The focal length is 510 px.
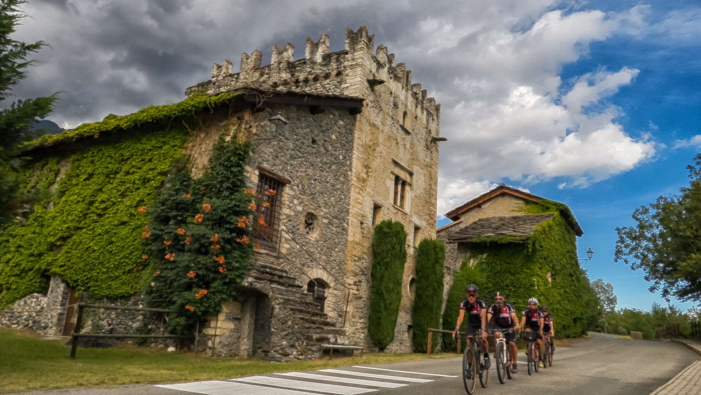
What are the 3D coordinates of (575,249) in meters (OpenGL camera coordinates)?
(14.37, -3.32, -32.66)

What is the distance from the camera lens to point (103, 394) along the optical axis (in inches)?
239

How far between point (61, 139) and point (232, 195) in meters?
7.53

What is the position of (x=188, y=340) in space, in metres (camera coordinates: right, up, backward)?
(-3.88, -3.41, -12.26)

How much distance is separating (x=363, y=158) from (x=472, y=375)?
12.3 meters

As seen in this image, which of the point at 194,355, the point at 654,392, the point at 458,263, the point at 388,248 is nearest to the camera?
the point at 654,392

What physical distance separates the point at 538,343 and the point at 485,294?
46.3 feet

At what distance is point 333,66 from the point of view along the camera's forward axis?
19734 millimetres

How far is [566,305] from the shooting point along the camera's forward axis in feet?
92.6

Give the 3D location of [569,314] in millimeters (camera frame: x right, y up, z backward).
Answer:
(12200, -6502, -28547)

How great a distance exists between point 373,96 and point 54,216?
38.8 feet

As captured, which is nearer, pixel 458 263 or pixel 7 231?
pixel 7 231

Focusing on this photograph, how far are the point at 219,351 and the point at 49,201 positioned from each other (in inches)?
330

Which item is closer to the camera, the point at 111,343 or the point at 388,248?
the point at 111,343

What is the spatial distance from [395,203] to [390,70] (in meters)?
5.60

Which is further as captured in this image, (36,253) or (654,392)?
(36,253)

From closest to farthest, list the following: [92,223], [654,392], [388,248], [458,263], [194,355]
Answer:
[654,392], [194,355], [92,223], [388,248], [458,263]

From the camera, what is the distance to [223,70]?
2223cm

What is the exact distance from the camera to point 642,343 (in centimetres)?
2609

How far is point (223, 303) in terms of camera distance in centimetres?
1232

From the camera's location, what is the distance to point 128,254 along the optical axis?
13.8 m

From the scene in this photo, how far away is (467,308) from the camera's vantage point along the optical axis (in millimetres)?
8766

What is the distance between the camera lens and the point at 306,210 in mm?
15883
